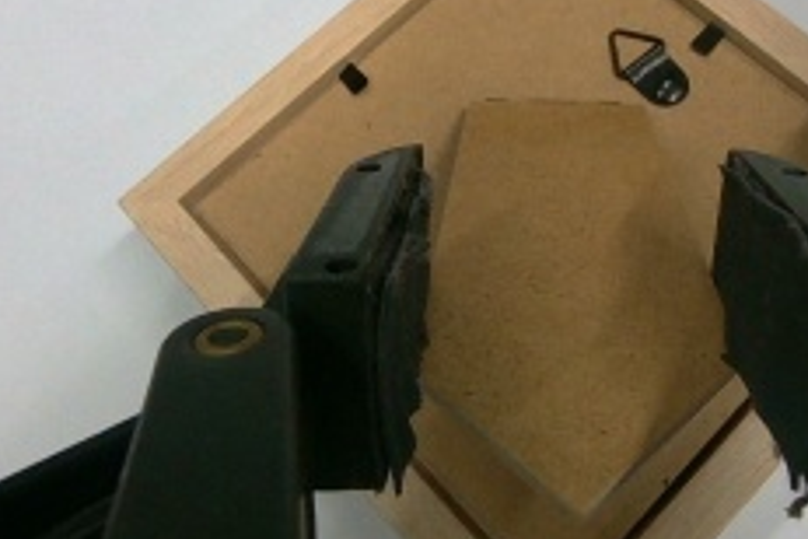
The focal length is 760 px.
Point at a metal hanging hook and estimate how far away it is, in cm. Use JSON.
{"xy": [648, 64], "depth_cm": 15.3}
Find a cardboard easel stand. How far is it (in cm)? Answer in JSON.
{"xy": [557, 274], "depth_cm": 10.1}
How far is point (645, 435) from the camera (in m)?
0.089
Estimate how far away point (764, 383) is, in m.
0.086
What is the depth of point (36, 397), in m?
0.167
